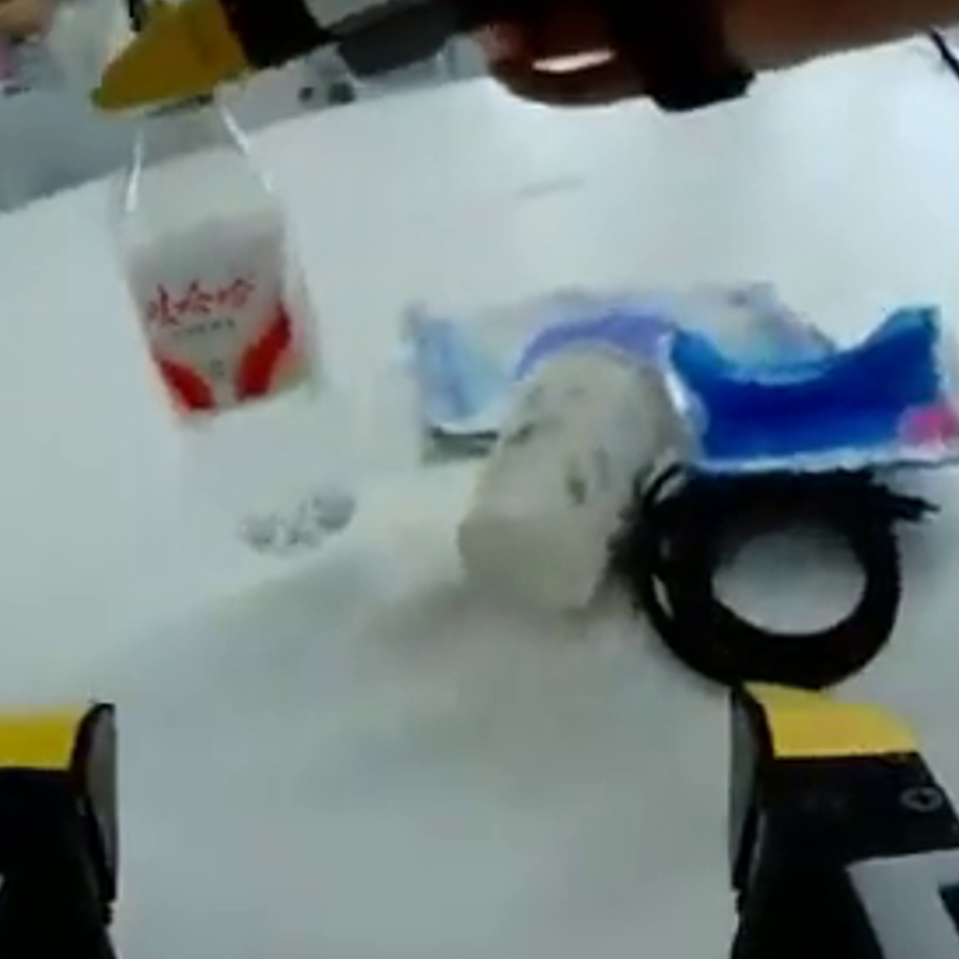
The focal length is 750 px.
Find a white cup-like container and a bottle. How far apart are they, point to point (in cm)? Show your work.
White cup-like container: pixel (593, 421), depth ≈ 25.7 cm
Bottle: pixel (211, 271), depth ≈ 20.6 cm
Offset in the image plane ≈ 13.0 cm
Depth offset = 25.7 - 20.6 = 5.1 cm
Total distance = √(offset in the image plane² + depth offset²) = √(13.0² + 5.1²) = 14.0 cm
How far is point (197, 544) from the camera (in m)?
0.327
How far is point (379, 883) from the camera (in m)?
0.185
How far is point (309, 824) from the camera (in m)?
0.206
